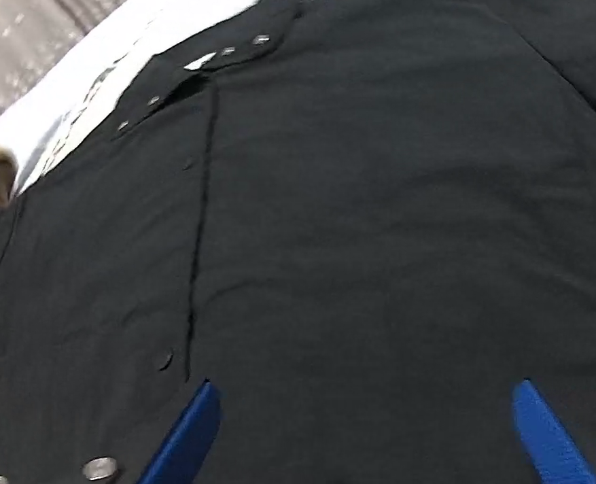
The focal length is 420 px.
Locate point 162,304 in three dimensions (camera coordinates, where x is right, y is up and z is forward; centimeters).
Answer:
(-8.7, -3.8, 25.6)

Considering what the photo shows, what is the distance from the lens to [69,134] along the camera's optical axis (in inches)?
24.23

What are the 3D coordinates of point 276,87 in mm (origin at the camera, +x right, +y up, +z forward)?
(-21, 125, 326)

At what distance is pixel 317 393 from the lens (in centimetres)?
17.8

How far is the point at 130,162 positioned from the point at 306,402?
0.30 meters

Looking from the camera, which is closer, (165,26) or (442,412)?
(442,412)

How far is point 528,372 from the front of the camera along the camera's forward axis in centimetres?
13.9

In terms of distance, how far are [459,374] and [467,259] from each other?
5.3 centimetres

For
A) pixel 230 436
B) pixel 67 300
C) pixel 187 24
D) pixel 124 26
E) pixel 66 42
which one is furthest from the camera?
pixel 66 42

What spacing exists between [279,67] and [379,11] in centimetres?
9.8

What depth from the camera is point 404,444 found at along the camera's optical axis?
5.85 inches

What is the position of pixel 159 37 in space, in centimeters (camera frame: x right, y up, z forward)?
(-26.4, 36.8, 66.9)

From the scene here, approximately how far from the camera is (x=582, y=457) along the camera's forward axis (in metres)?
0.06

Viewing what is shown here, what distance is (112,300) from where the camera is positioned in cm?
28.4

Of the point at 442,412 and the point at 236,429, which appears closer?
the point at 442,412

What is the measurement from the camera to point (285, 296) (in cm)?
21.4

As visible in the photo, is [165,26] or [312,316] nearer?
[312,316]

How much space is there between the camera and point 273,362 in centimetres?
19.7

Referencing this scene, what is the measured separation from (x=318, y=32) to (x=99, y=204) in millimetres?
252

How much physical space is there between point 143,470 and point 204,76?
39.1cm

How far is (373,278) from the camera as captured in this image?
19.5 cm

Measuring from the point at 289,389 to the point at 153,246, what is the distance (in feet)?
0.52

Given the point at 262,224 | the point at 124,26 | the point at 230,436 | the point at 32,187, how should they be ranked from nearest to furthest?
the point at 230,436, the point at 262,224, the point at 32,187, the point at 124,26
